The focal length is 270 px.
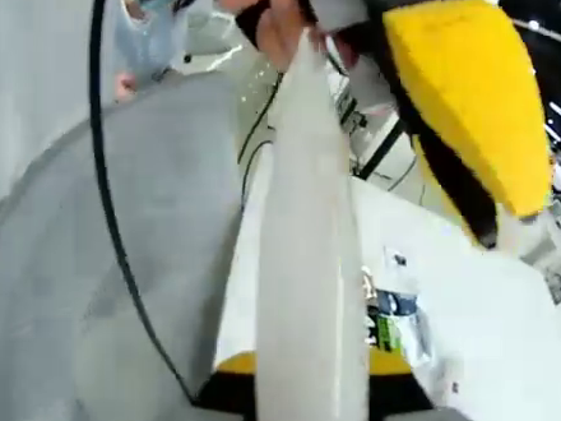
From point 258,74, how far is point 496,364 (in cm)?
302.6

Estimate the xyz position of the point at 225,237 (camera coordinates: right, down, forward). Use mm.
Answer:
(-67, 32, 318)

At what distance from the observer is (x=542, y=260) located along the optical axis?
185.8 centimetres

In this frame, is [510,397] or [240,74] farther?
[240,74]

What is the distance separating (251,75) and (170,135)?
274.8cm

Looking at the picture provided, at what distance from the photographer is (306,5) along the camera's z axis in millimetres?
106

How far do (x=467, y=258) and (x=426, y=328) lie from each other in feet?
0.89

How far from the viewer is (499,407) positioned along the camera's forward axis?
233mm

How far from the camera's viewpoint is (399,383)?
0.07 m

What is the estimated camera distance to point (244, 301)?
25.8cm

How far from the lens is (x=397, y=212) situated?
47.2 centimetres

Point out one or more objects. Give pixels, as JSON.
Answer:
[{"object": "long white bottle", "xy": [309, 250]}]

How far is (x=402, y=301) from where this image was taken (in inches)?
12.80

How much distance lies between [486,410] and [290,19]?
0.52 meters

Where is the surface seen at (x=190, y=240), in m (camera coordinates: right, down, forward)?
(-0.096, 0.030, 0.271)

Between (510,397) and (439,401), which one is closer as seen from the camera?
(439,401)

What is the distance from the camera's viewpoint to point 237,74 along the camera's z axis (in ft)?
8.22

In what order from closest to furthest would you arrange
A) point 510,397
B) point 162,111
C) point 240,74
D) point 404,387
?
point 404,387
point 162,111
point 510,397
point 240,74
